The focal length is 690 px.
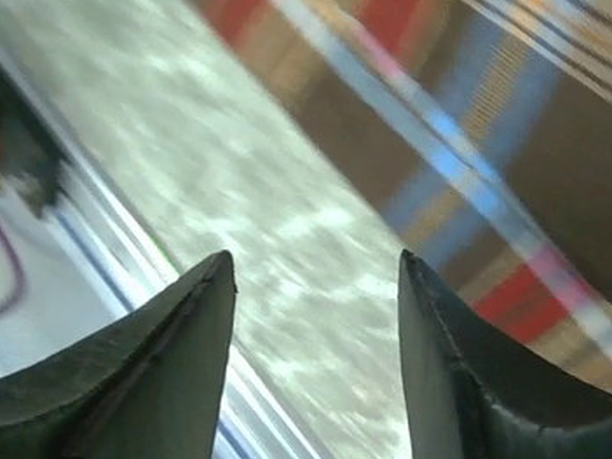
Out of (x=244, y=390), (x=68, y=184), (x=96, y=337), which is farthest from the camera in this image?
(x=68, y=184)

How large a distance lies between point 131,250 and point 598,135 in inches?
10.93

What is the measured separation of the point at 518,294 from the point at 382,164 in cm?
5.0

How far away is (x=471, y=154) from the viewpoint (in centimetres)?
16.3

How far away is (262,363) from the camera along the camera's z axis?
0.316 meters

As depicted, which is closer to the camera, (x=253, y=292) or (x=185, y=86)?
(x=185, y=86)

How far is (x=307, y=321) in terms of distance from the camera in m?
0.271

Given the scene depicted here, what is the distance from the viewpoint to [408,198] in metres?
0.188

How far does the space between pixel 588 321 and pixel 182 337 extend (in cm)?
10.3

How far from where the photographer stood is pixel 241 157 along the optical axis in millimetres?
253

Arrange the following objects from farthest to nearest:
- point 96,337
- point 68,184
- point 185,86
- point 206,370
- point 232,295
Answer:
point 68,184, point 185,86, point 232,295, point 206,370, point 96,337

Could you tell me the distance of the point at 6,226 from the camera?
19.67 inches

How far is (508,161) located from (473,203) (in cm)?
1.8

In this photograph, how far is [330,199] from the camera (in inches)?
8.89

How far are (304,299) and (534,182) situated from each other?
13.0 cm

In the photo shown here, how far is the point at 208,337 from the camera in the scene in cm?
12.1

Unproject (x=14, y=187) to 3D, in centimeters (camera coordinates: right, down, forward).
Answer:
(-18.1, -2.6, 43.4)

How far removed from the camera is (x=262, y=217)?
0.857 feet

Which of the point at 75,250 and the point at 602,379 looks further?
the point at 75,250

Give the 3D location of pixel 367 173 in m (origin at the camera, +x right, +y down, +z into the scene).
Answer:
(0.018, -0.016, 0.195)

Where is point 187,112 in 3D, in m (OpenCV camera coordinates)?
(-0.046, -0.046, 0.267)

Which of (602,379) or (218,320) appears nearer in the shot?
(218,320)

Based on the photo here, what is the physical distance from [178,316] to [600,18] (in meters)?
0.092
